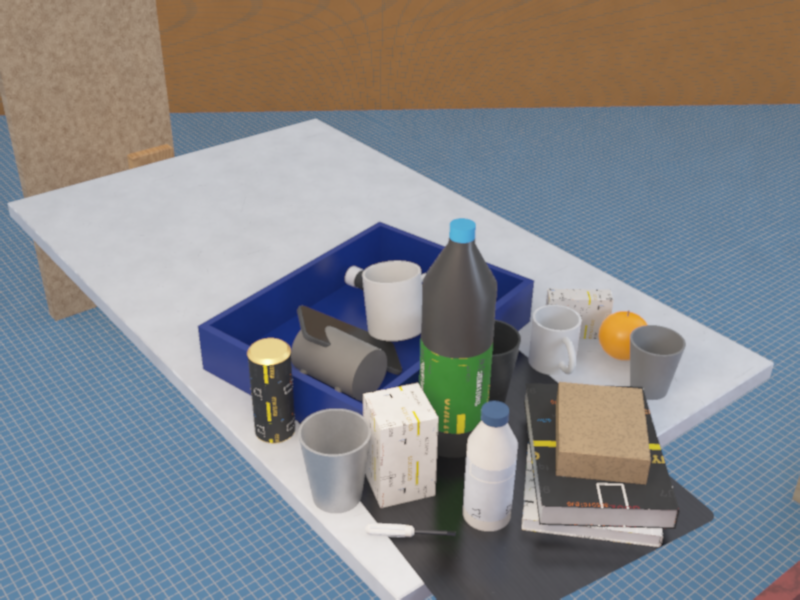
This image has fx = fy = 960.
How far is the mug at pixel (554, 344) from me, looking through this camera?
Approx. 53 inches
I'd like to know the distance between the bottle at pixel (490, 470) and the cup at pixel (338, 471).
Approx. 7 inches
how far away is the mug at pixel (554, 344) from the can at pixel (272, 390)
Approx. 16 inches
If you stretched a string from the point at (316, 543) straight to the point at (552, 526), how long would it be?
Approx. 52 inches
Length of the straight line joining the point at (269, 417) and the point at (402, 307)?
Approx. 10 inches
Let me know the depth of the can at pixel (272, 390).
Approx. 47 inches
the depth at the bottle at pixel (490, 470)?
Approx. 42 inches
